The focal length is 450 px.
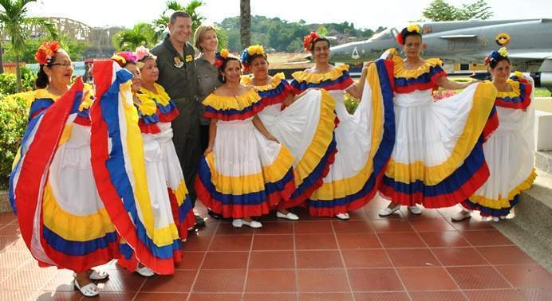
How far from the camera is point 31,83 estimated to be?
15750 mm

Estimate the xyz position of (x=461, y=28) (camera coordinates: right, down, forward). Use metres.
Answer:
(6.88, -4.54, 16.72)

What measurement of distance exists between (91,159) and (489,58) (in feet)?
11.2

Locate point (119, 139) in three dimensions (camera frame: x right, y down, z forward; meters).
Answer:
(-0.99, -0.07, 2.86)

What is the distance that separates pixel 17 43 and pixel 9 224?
433 inches

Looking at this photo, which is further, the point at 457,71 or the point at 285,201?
the point at 457,71

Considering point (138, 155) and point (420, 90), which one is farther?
point (420, 90)

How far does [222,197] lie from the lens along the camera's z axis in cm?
420

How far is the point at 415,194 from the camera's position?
14.1 ft

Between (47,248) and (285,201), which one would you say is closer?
(47,248)

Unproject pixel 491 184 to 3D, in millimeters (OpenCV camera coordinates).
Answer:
(1956, 307, 4086)

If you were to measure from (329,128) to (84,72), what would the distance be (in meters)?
25.8

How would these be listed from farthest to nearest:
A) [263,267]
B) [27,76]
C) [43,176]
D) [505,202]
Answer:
[27,76] → [505,202] → [263,267] → [43,176]

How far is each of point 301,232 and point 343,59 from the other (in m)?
15.2

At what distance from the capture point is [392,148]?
4.34m

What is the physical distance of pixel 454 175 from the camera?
13.5 feet

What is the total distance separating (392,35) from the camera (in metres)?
17.6

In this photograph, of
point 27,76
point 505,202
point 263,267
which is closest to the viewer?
point 263,267

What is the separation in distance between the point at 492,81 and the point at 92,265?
370 centimetres

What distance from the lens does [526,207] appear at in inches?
161

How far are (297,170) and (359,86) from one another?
3.39 ft

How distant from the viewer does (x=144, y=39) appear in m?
16.6

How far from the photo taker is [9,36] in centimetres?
1345
